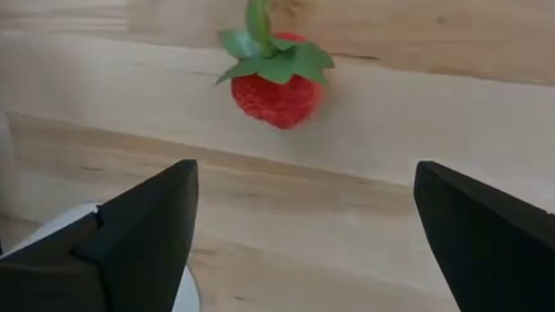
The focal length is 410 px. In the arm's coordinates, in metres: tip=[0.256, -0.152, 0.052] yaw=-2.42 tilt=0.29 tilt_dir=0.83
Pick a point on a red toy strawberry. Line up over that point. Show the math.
Red toy strawberry: at (276, 74)
Where the gripper would land: (340, 98)
Gap right in the picture ≈ -0.020 m
Gap up in the picture ≈ 0.015 m
Picture right, in the arm's axes = (cos(yaw), sin(yaw)) = (cos(-2.42), sin(-2.42)) = (-0.751, -0.661)
Picture up, in the arm's axes = (-sin(yaw), cos(yaw)) = (0.661, -0.751)
Move = gap right · picture right + gap up · picture up = -0.020 · (-0.751, -0.661) + 0.015 · (0.661, -0.751) = (0.025, 0.002) m
Goal = tip + move = (0.256, -0.152) + (0.025, 0.002) = (0.281, -0.150) m
Length of the move = √(0.025² + 0.002²) = 0.025 m
Lined up before the move (within 0.02 m)? 0.025 ≥ 0.02, so no
